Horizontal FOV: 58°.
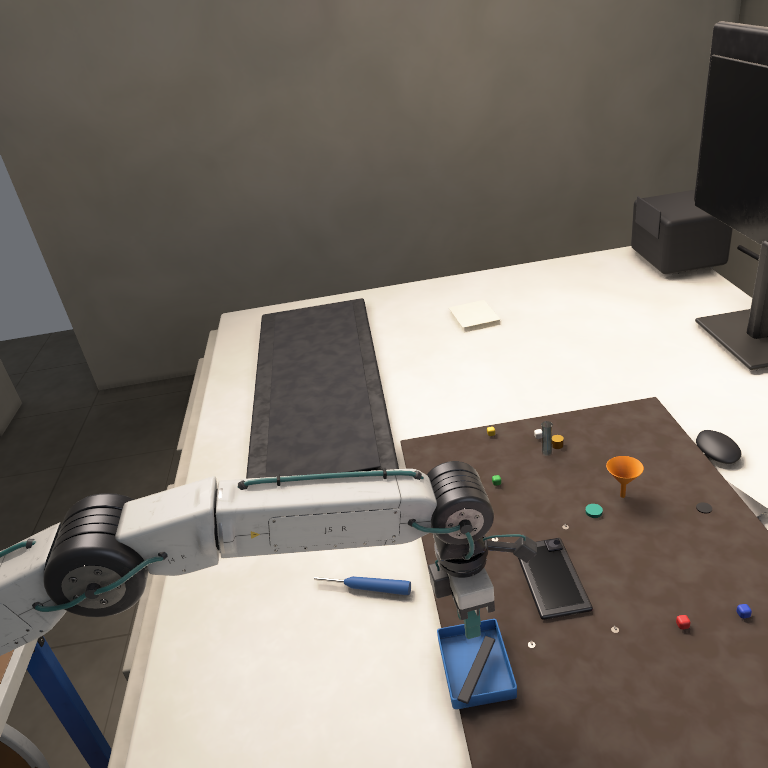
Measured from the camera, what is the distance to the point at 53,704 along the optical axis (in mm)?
1323

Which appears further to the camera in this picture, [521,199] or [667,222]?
[521,199]

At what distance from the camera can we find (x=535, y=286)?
2.267 m

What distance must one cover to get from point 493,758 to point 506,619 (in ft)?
0.780

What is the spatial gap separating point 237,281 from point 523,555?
8.945 feet

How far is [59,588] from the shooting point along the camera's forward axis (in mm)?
770

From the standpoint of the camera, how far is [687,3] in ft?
9.635

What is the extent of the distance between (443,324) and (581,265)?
591mm

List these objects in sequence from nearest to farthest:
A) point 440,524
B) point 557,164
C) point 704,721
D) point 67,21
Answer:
point 440,524 < point 704,721 < point 67,21 < point 557,164

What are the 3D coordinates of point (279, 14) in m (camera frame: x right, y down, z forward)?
(-0.425, -1.503, 2.791)

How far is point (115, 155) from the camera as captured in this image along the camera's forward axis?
9.846 ft

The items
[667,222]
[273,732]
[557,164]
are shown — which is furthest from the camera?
[557,164]

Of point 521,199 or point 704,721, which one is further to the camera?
point 521,199

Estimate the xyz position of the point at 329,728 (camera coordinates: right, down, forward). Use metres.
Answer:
(-0.084, 0.529, 1.054)

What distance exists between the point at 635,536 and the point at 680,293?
42.77 inches

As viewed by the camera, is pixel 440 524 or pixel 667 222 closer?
pixel 440 524

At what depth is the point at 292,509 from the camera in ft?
2.587

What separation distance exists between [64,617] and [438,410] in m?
1.509

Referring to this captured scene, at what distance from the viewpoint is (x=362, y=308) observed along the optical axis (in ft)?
7.363

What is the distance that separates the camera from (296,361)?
1.980m

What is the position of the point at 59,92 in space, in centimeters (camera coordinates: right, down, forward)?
(-134.7, -121.0, 285.0)

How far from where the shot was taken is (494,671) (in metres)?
1.074

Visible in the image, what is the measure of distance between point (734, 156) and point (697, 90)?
5.470 feet
